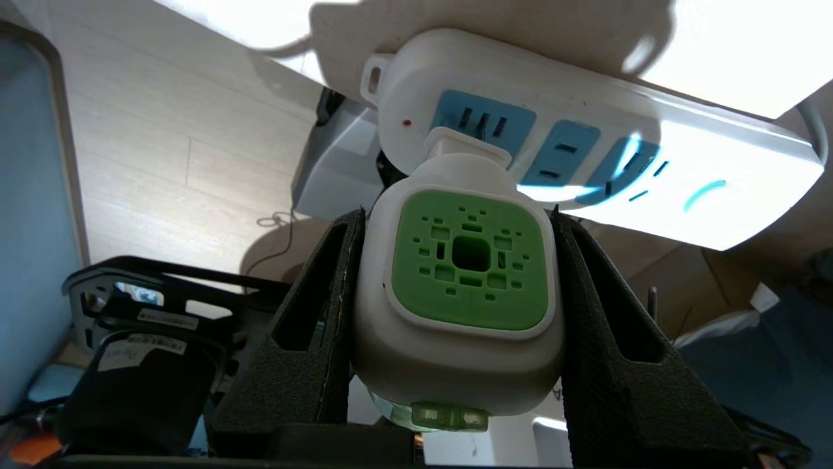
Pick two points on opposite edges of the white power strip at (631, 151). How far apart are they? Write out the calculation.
Real size: about 19.8 cm
Opposite edges: (361, 83), (803, 195)
Size in the image = sqrt((803 - 361)^2 + (195 - 83)^2) = 456 px
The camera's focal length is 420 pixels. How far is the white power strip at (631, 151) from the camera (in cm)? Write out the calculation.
Depth = focal length * real size / size in the image = 420 * 19.8 / 456 = 18.2 cm
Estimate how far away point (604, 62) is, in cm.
17.8
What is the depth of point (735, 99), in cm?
18.1
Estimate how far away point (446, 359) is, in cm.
8.3
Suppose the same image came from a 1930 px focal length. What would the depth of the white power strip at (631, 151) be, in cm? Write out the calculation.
Depth = focal length * real size / size in the image = 1930 * 19.8 / 456 = 83.8 cm
